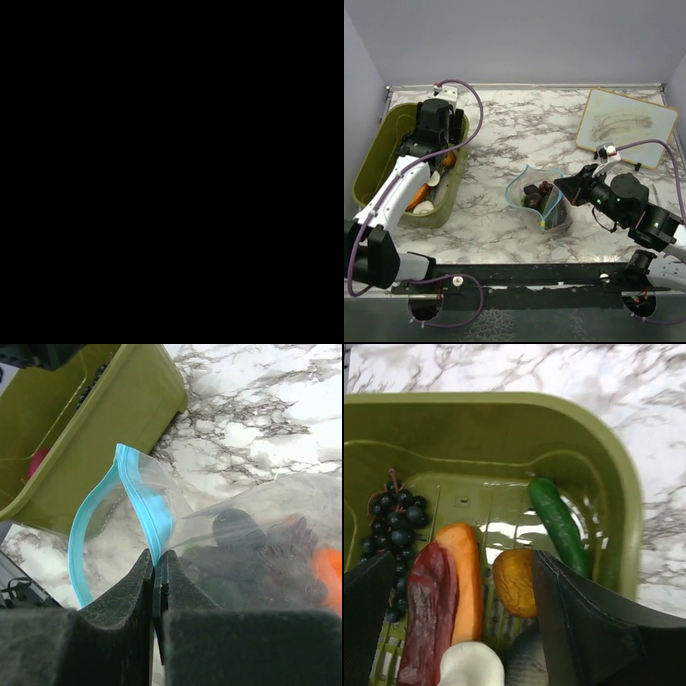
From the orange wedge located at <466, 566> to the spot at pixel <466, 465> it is ten centimetres.
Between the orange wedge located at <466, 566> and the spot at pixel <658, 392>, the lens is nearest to the orange wedge located at <466, 566>.
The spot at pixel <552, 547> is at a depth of thirty-two centimetres.
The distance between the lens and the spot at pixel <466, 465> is thirty-two centimetres.
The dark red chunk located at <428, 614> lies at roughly thirty centimetres from the camera.
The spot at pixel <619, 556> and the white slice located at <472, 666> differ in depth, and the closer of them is the spot at pixel <619, 556>.
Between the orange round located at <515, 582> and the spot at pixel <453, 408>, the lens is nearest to the spot at pixel <453, 408>.
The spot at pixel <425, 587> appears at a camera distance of thirty-one centimetres.
